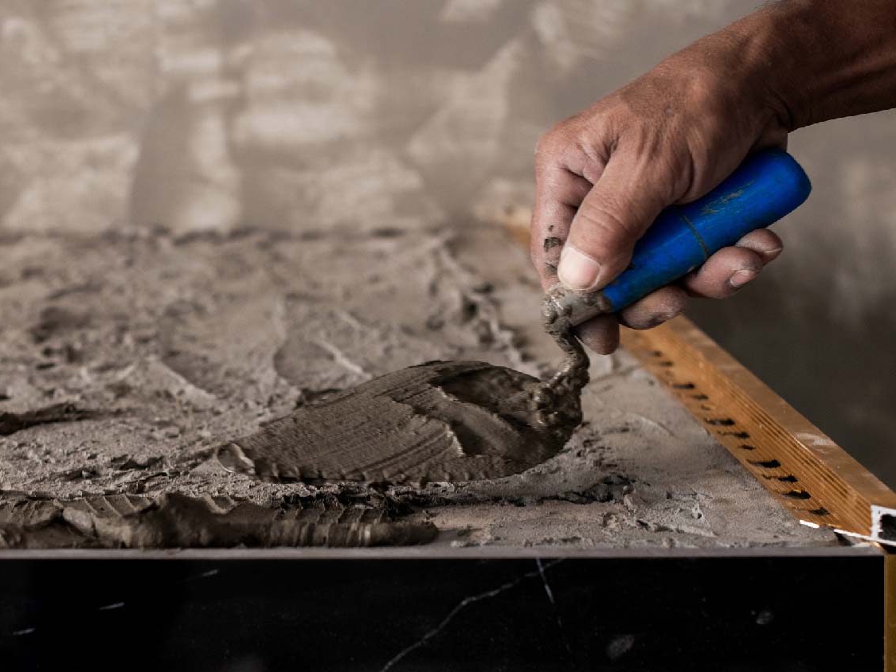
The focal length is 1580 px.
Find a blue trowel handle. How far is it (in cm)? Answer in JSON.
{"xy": [698, 231], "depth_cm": 69.9}
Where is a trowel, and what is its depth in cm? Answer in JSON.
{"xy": [505, 397], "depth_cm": 75.0}
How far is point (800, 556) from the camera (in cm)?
63.2
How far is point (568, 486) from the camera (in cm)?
72.1
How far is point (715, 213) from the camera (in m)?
0.699
